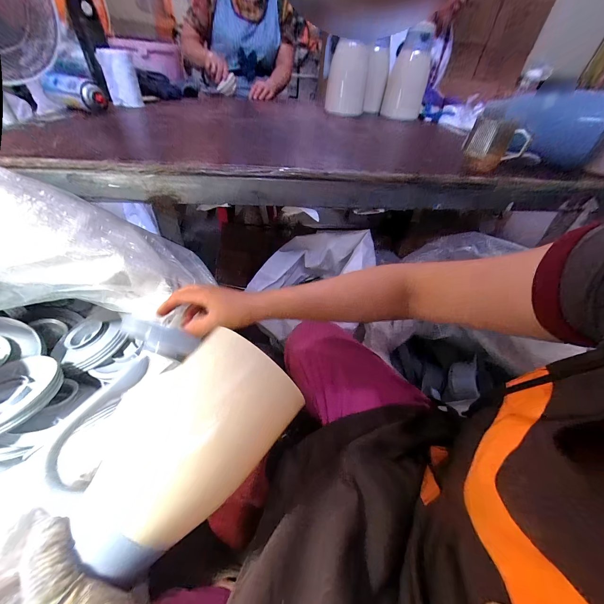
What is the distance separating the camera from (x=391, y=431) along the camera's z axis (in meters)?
0.374

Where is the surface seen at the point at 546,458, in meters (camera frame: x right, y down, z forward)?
(0.161, 0.103, 0.174)

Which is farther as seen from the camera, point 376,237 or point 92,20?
point 376,237

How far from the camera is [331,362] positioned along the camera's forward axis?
0.450 metres

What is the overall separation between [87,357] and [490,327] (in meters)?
0.642

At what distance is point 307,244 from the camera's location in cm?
73.1

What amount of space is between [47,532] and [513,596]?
1.076 feet

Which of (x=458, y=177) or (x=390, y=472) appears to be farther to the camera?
(x=458, y=177)

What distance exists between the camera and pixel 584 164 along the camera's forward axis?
568mm

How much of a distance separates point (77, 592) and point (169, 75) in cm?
127.3

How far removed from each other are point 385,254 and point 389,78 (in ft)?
2.058

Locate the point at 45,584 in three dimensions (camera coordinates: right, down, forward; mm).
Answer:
(-177, 194, 181)

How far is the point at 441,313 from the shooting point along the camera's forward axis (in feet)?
1.070

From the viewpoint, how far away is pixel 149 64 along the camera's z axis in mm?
880

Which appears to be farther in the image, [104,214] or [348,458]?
[104,214]

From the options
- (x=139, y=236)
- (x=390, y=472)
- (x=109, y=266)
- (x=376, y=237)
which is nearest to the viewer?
(x=390, y=472)

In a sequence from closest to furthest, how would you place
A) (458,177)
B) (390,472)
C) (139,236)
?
(390,472) → (139,236) → (458,177)

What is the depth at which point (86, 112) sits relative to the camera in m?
0.633

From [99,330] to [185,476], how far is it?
0.393 meters

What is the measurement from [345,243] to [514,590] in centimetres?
60.5

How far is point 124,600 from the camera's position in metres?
0.197

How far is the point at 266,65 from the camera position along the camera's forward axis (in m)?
1.158

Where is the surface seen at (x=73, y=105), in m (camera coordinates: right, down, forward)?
(-0.541, -0.467, 0.624)
